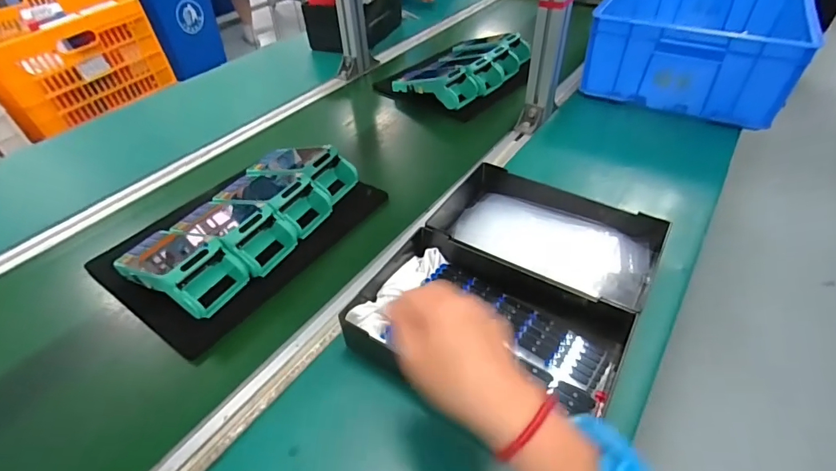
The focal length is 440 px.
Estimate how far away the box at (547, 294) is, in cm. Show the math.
Endpoints: (339, 316), (607, 404)
True size: about 33.2 cm
Size in pixels = sqrt((607 - 339)^2 + (404 - 316)^2) = 282 px
Distance = focal length * true size / size in pixels = 440 * 33.2 / 282 = 51.8 cm
